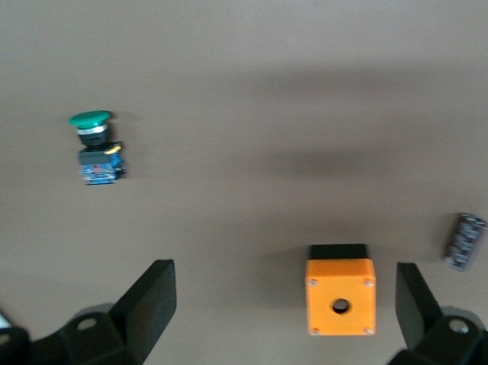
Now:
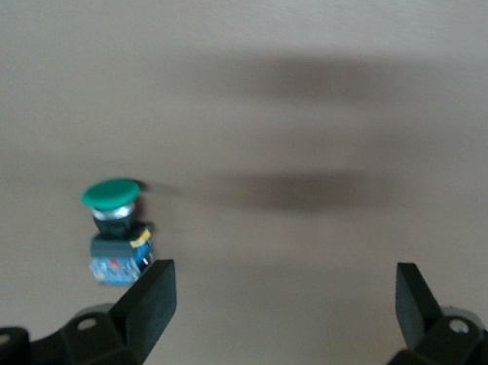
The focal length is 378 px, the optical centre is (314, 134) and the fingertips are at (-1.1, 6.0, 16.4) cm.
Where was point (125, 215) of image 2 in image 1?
[99, 131]
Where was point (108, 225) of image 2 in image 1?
[88, 139]
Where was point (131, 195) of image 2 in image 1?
[103, 118]
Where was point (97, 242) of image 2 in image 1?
[82, 153]
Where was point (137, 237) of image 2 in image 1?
[110, 148]
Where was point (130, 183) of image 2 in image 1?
[103, 112]
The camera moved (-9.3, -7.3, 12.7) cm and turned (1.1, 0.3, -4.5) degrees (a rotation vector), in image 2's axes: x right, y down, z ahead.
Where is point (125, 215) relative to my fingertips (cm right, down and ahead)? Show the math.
In image 1: (99, 131)
Lens distortion: small
With the camera's turn undone = (99, 131) rotated by (-1.1, -0.3, 4.5) degrees = (97, 121)
Shift in y = 121 - 215 = -94 px
Pixels from centre = 121 - 134 = -13 px
Depth = (focal length · move down - pixels from centre · move ahead) / shift = (378 · (-7.3) - (-13) · 12.7) / (-94) = (-2759.4 - (-165.1)) / (-94) = -2594.3 / (-94) = 27.6 cm
Right of the camera ≈ -13.9 cm
Down from the camera ≈ 6.0 cm
Offset = (right, down, depth) - fingertips = (-13.9, 6.0, 27.6) - (-1.1, 6.0, 16.4) = (-12.8, 0.0, 11.2) cm
If I closed now, would that point be between the fingertips? no
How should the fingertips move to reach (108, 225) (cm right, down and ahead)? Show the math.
In image 1: (88, 139)
Lens distortion: small
With the camera's turn undone = (88, 139) rotated by (-1.1, -0.3, 4.5) degrees = (85, 128)
Shift in y = 128 - 225 = -97 px
Pixels from centre = 128 - 134 = -6 px
Depth = (focal length · move down - pixels from centre · move ahead) / shift = (378 · (-7.3) - (-6) · 12.7) / (-97) = (-2759.4 - (-76.2)) / (-97) = -2683.2 / (-97) = 27.7 cm
Right of the camera ≈ -15.3 cm
Down from the camera ≈ 6.7 cm
Offset = (right, down, depth) - fingertips = (-15.3, 6.7, 27.7) - (-1.1, 6.0, 16.4) = (-14.2, 0.7, 11.3) cm
If I closed now, would that point be between the fingertips? no
